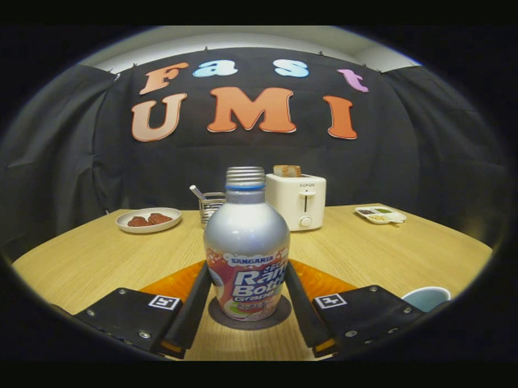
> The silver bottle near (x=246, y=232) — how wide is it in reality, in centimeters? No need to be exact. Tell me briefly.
roughly 6 centimeters
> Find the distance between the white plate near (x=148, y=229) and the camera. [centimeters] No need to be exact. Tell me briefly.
Somewhere near 38 centimeters.
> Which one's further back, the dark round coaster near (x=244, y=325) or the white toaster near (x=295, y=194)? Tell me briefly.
The white toaster.
